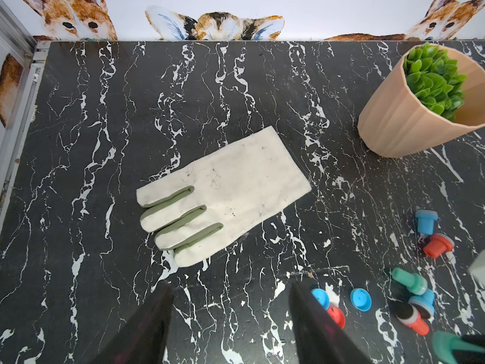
[INFO] physical length of the white glove: 23.7 cm
[INFO] breadth of the white glove: 13.2 cm
[INFO] the green succulent at pixel (434, 80) → the white glove at pixel (232, 188) length: 31.0 cm
[INFO] depth at the green succulent: 27.2 cm
